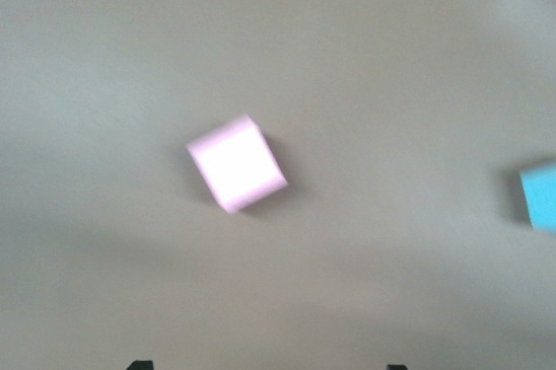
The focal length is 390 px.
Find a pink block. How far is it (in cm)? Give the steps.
Pixel: (232, 155)
Endpoints: (206, 180), (268, 149)
Size in pixels = √((268 - 206)² + (180 - 149)²) = 69 px
Actual size ≈ 6.0 cm
Depth = focal length · actual size / size in pixels = 390 · 6.0 / 69 = 33.9 cm
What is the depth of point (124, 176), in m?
0.40
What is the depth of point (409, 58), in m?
0.40
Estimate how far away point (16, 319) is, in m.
0.41
